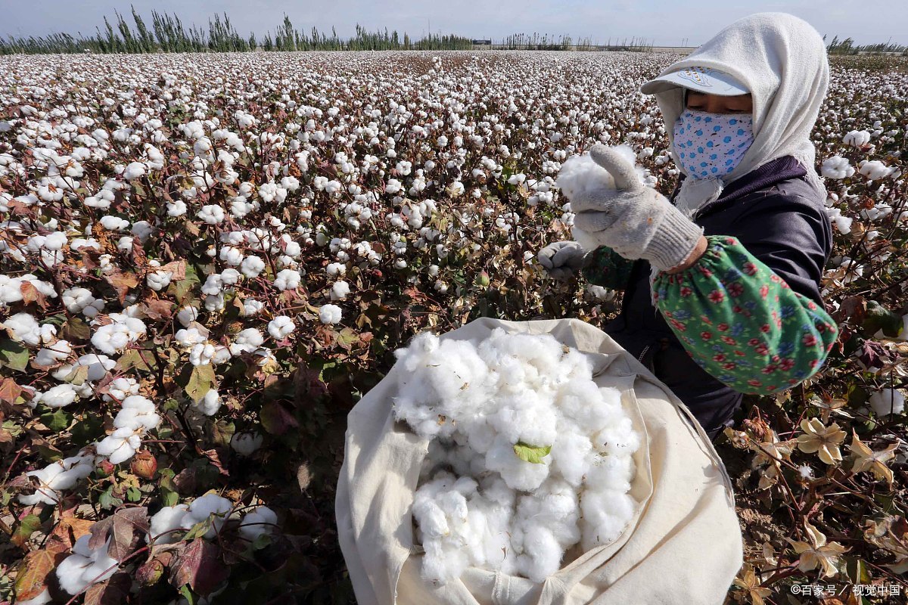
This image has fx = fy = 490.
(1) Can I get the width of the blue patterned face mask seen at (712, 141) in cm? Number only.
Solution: 14.4
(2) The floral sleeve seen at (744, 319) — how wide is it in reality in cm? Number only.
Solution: 16.8
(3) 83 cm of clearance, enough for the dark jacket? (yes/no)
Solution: Yes.
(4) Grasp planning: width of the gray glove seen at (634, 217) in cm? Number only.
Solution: 10.1
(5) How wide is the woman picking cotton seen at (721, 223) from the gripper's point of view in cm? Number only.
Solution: 43.0
